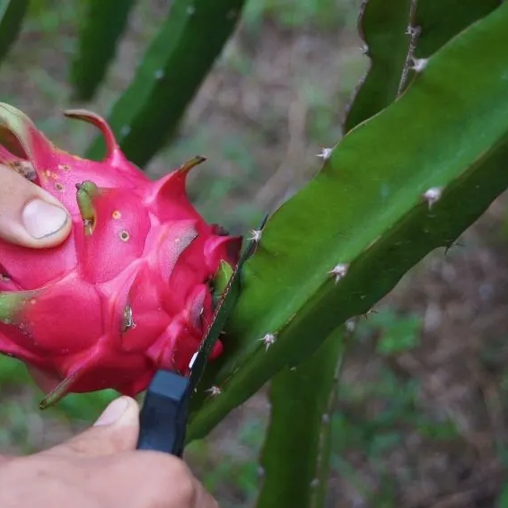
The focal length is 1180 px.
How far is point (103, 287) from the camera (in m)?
0.382
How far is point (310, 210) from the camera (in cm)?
38.8
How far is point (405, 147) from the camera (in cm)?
37.0
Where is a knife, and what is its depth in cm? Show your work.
Pixel: (179, 386)
Opposite edges: (147, 449), (267, 214)
Size in the image = √((267 − 147)² + (449 − 214)²) = 264 px
Real size ≈ 8.5 cm
Distance from the camera = focal length × real size / size in the image = 1180 × 8.5 / 264 = 38.0 cm
